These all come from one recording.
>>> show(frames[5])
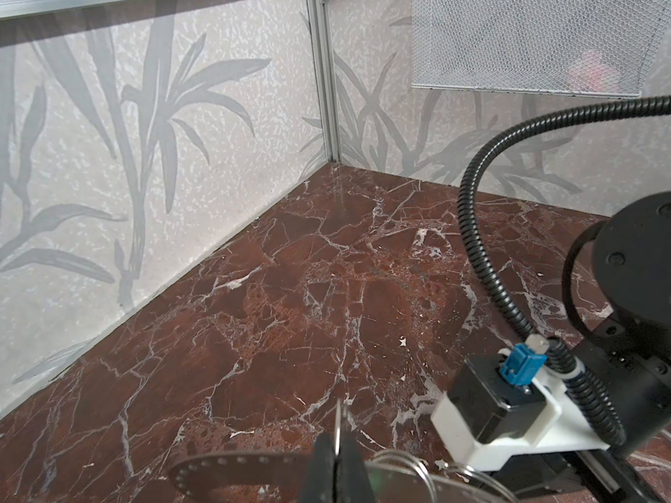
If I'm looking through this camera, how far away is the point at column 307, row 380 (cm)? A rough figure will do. around 42cm
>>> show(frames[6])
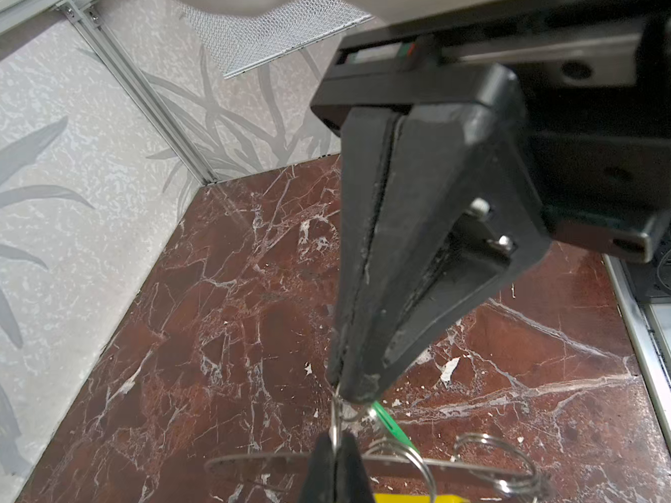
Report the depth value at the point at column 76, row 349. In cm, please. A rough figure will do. around 56cm
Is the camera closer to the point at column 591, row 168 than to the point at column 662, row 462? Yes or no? yes
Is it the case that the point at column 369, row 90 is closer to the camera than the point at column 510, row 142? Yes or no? no
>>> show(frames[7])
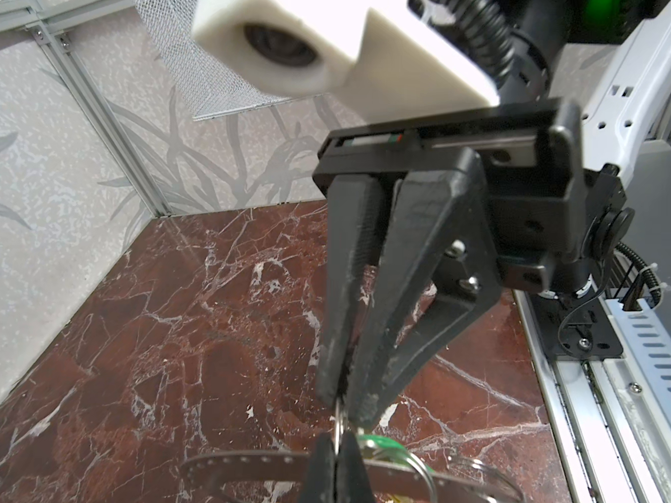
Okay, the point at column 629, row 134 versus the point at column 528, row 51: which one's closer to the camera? the point at column 528, row 51
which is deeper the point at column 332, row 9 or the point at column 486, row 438 the point at column 486, row 438
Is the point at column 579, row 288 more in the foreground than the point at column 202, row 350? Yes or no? yes
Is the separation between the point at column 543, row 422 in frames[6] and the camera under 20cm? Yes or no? no
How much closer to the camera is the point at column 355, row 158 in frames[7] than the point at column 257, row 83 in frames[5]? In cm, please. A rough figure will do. 56cm
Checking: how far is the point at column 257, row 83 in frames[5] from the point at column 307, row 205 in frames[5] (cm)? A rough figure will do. around 25cm
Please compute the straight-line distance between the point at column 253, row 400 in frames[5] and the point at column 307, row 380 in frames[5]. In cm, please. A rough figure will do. around 7cm
